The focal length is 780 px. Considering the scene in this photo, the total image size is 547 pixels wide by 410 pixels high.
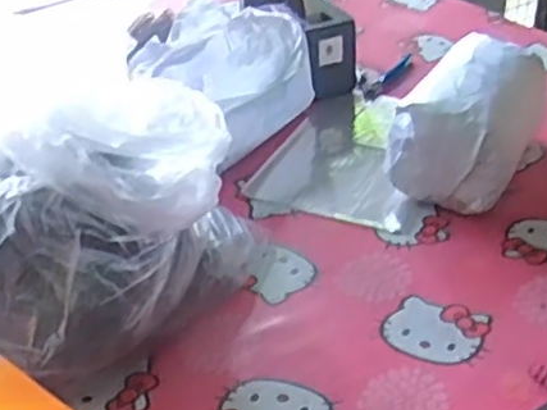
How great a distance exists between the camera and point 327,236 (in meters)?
0.73

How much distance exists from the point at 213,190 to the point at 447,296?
0.732 feet

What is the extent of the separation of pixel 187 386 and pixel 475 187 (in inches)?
12.95

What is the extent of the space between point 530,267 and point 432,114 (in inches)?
6.48

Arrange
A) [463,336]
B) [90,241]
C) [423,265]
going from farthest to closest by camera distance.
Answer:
1. [423,265]
2. [463,336]
3. [90,241]

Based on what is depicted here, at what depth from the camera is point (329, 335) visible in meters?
0.63

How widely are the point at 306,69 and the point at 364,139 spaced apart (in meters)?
0.13

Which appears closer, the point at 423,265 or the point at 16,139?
the point at 16,139

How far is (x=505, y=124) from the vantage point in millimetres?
755

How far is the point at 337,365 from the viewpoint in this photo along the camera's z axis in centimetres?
59.6

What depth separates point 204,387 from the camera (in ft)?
1.92

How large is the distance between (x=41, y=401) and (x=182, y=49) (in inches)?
22.39

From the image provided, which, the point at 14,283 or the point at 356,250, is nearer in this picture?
the point at 14,283

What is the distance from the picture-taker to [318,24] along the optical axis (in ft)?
3.09

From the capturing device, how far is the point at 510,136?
76.3cm

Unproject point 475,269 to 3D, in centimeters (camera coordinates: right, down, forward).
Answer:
(18.1, 5.8, 68.2)

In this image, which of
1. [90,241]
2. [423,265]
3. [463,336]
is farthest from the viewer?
[423,265]

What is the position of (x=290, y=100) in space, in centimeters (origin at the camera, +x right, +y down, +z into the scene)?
(1.9, -11.2, 86.3)

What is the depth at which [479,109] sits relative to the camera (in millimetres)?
717

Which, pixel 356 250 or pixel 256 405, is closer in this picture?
pixel 256 405

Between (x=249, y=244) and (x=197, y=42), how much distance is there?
33.6cm

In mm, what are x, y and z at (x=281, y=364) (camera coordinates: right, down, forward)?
(6, 125, 602)

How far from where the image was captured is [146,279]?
56.3 centimetres
